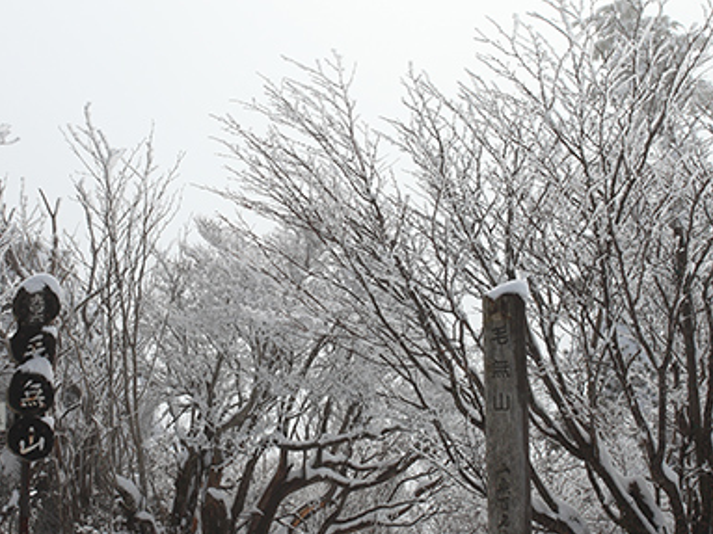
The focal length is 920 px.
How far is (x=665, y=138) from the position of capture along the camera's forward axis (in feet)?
19.1

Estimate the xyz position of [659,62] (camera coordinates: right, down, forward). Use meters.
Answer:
(1.86, -1.27, 5.83)

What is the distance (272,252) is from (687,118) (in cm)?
292

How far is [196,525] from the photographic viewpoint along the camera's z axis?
1002cm

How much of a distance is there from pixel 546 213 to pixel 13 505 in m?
8.17

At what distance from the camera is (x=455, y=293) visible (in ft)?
19.0

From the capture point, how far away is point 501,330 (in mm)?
4131

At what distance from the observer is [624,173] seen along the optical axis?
5.56 m

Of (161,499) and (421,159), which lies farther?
(161,499)

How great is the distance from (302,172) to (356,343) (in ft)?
7.92

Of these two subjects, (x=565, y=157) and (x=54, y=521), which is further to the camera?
(x=54, y=521)

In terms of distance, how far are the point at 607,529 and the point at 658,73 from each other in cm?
453

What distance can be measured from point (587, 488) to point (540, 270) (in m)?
2.53

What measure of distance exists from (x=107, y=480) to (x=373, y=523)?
320 cm

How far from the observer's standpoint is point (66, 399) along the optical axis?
1009cm

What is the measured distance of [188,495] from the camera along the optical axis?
10119 millimetres

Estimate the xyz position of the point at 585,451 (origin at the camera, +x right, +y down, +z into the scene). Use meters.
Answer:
(1.29, 1.05, 5.37)

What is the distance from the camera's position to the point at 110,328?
967 cm

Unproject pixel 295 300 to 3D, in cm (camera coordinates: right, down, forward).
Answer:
(-43, 23, 636)

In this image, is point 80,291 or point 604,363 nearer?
point 604,363

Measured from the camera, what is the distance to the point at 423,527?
54.2 ft
